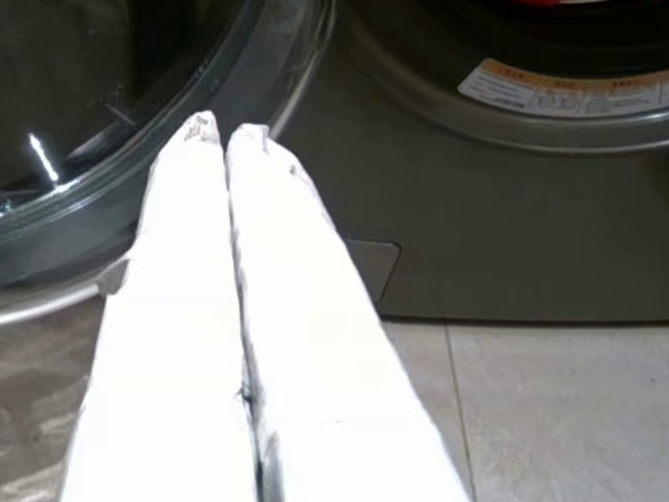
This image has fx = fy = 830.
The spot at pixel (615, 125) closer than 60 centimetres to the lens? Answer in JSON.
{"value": false}

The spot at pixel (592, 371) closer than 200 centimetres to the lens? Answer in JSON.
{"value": true}

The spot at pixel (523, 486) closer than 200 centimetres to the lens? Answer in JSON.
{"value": true}

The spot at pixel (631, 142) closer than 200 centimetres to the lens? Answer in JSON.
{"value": true}

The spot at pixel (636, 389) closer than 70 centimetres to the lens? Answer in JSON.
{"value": false}

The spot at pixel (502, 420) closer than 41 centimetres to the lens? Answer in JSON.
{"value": false}

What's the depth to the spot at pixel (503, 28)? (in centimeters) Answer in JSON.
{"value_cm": 78.0}

